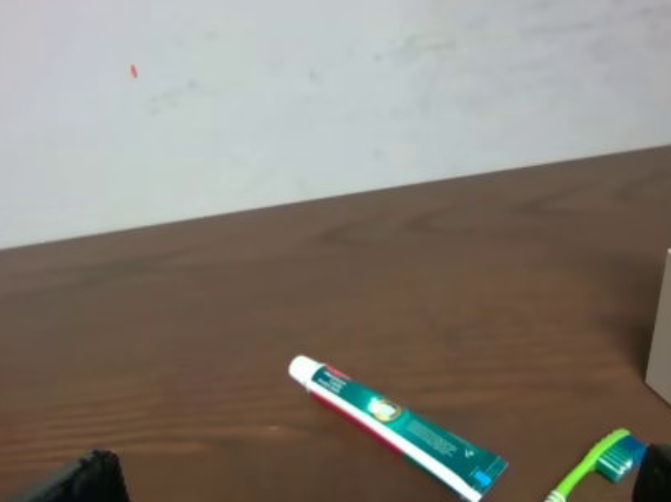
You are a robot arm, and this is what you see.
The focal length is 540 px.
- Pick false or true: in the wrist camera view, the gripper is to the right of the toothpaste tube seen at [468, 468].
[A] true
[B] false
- B
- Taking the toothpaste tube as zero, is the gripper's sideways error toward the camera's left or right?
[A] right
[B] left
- B
